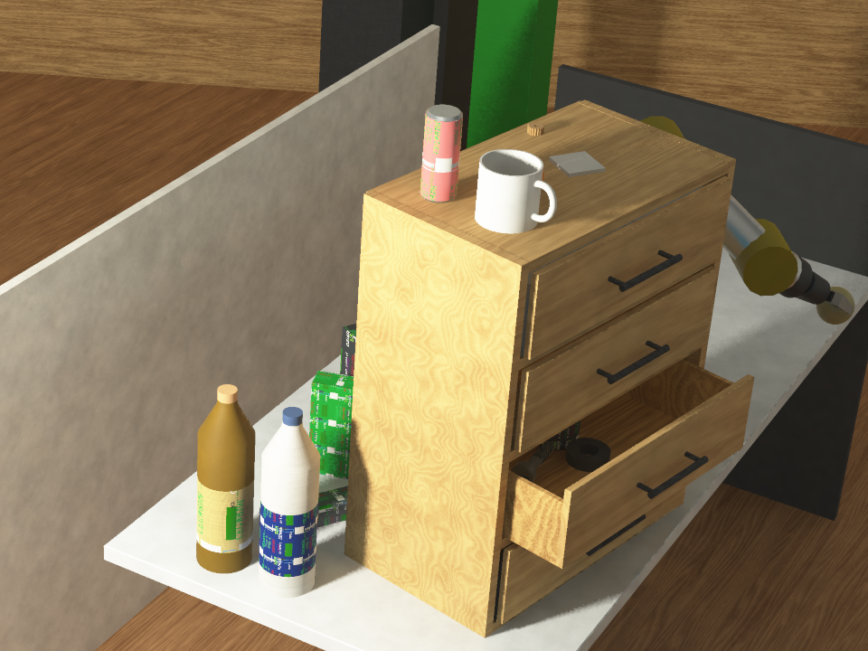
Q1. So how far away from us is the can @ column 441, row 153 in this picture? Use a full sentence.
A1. The distance between the lens and the can @ column 441, row 153 is 2.90 m.

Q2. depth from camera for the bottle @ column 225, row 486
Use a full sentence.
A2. The distance from the camera to the bottle @ column 225, row 486 comes out to 3.12 m.

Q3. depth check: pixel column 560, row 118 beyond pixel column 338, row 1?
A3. No

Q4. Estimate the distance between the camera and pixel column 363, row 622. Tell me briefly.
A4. The depth of pixel column 363, row 622 is 3.12 m.

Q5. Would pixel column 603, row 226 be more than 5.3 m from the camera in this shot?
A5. No

